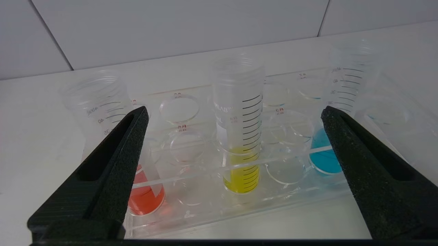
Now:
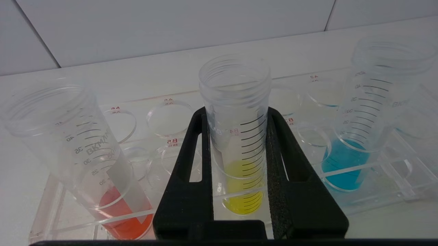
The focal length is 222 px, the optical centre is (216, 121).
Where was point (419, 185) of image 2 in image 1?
hidden
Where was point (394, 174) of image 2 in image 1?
hidden
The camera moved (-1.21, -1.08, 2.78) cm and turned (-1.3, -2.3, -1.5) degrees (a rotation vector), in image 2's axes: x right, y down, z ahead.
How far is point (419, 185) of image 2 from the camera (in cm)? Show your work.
Same point in image 1: hidden, so can't triangulate
Depth by eye ≈ 18.4 cm
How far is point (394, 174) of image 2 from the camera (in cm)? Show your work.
Same point in image 1: hidden, so can't triangulate
Depth by eye ≈ 18.9 cm
